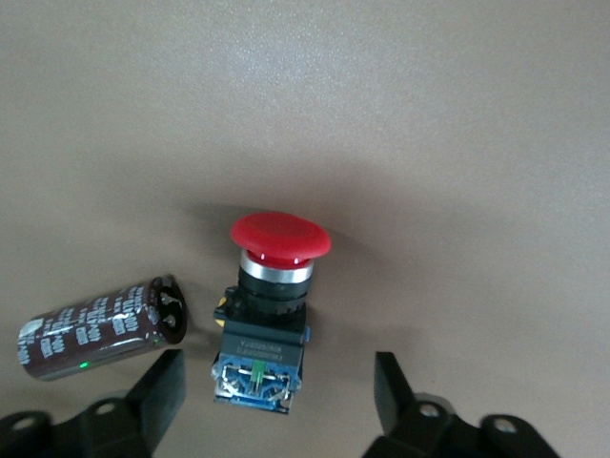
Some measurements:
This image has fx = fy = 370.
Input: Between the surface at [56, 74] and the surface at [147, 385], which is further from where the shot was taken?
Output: The surface at [56, 74]
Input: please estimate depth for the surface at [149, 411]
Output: About 11.9 centimeters
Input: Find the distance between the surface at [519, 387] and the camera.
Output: About 18.2 centimeters
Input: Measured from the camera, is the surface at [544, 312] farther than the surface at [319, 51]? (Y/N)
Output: Y
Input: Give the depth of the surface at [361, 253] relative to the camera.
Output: About 16.6 centimeters
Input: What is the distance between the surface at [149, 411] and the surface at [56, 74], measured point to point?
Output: About 13.6 centimeters
